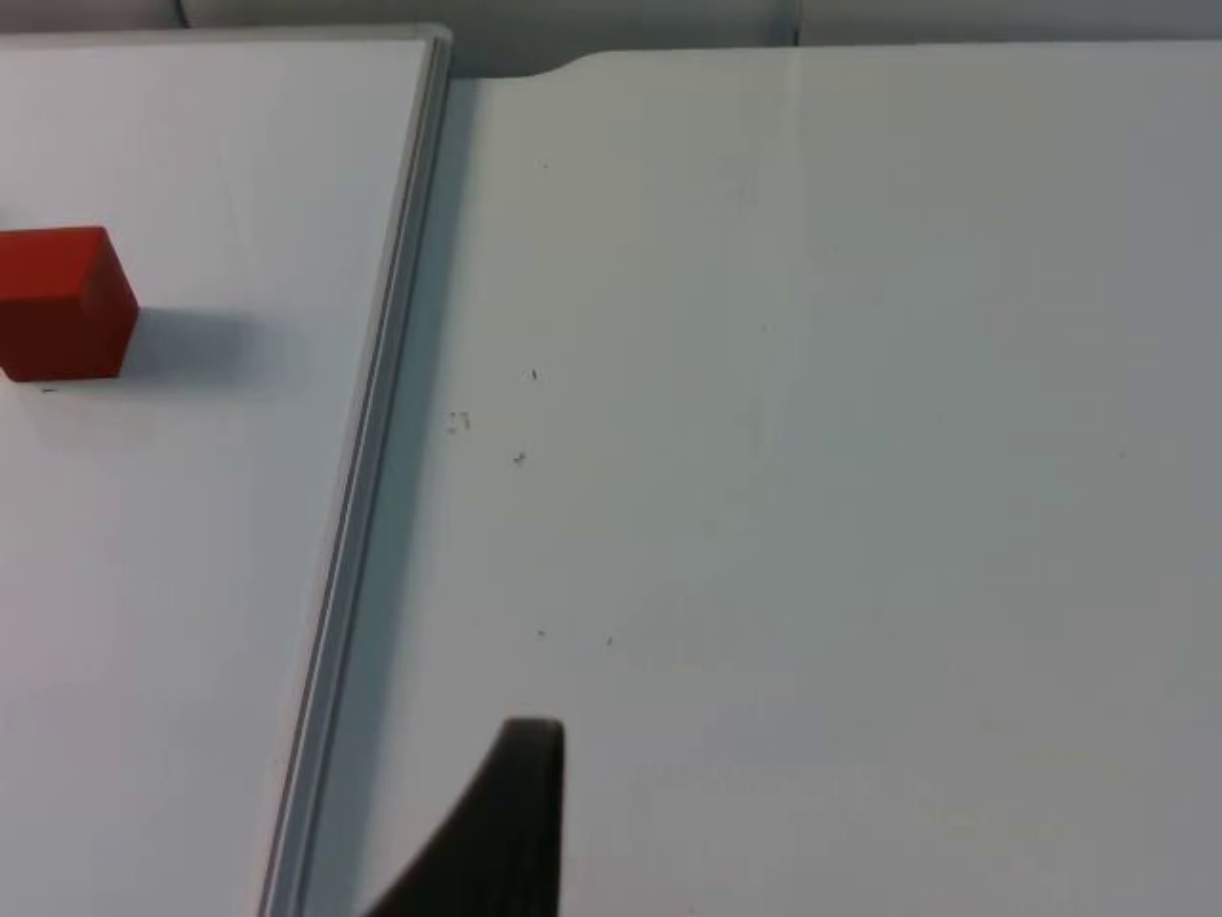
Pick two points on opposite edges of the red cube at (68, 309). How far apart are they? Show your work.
Actual span ≈ 6.8 cm
Edges: (68, 228), (68, 379)
Span in the image = 379 - 228 = 151 px
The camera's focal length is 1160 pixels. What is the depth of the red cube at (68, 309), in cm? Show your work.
Depth = focal length * actual span / span in the image = 1160 * 6.8 / 151 = 52.2 cm
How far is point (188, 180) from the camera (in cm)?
64.4
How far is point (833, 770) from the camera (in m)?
0.41
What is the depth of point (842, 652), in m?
0.44
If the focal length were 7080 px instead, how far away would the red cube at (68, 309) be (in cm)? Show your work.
Depth = focal length * actual span / span in the image = 7080 * 6.8 / 151 = 318.8 cm
